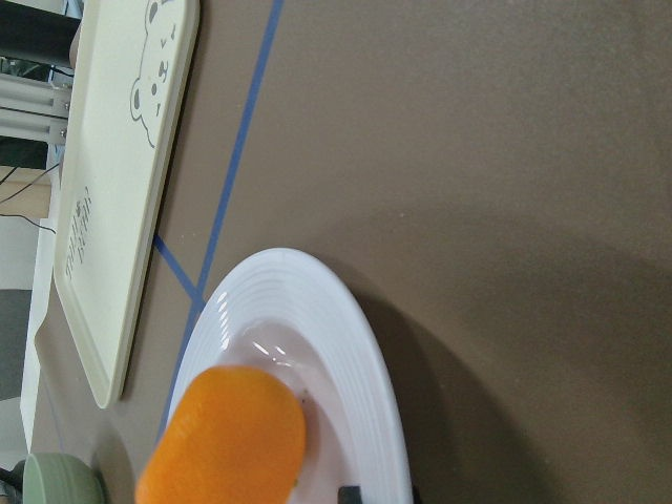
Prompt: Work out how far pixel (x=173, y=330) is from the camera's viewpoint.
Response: It's about 0.354 metres away.

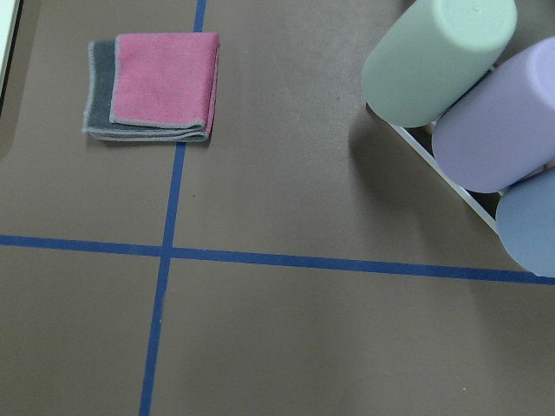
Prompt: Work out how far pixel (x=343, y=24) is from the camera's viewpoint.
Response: It's about 0.419 metres away.

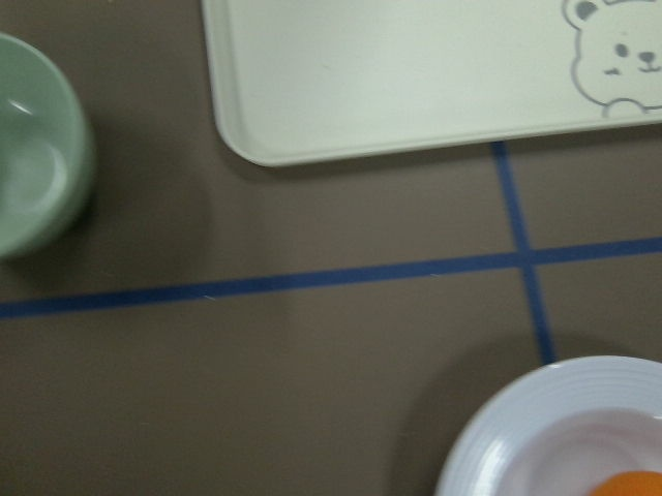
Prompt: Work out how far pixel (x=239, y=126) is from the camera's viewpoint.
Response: It's about 0.302 metres away.

